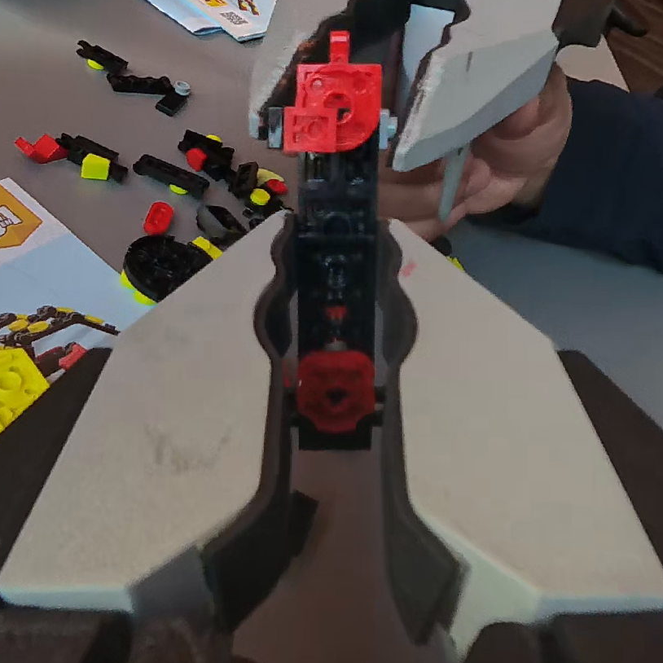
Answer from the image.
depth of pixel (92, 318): 20.2 cm
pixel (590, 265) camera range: 35.6 cm
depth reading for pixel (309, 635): 17.1 cm
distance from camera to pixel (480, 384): 8.9 cm
